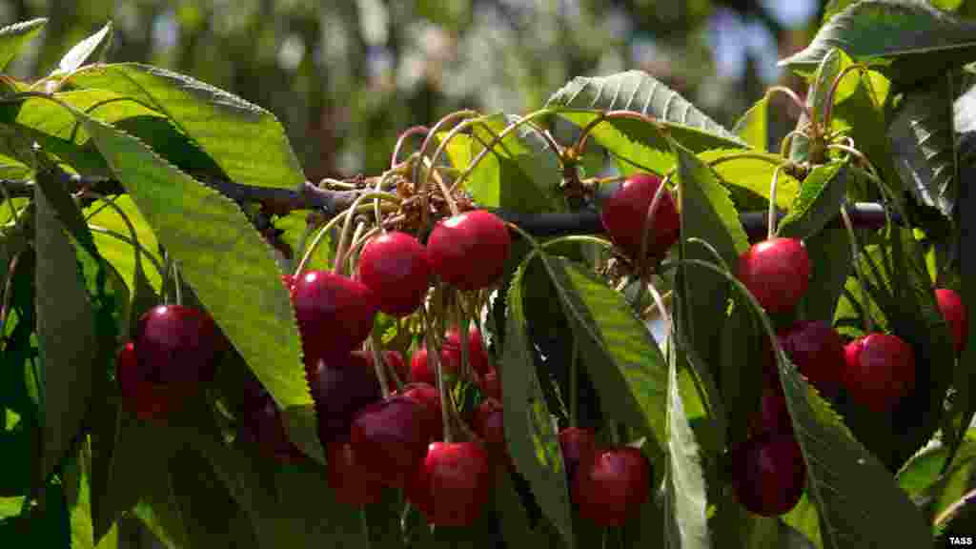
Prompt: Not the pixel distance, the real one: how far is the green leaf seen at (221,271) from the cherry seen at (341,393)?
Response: About 5.2 cm.

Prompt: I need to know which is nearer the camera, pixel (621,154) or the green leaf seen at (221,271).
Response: The green leaf seen at (221,271).

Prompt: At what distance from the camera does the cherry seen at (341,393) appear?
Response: About 48.1 cm.

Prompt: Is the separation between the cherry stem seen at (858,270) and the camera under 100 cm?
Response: Yep.

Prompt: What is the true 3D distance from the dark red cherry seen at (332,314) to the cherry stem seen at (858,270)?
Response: About 14.7 cm.

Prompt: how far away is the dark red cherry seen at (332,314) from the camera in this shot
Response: About 46.8 cm.

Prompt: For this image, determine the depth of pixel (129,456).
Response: About 49.9 cm.

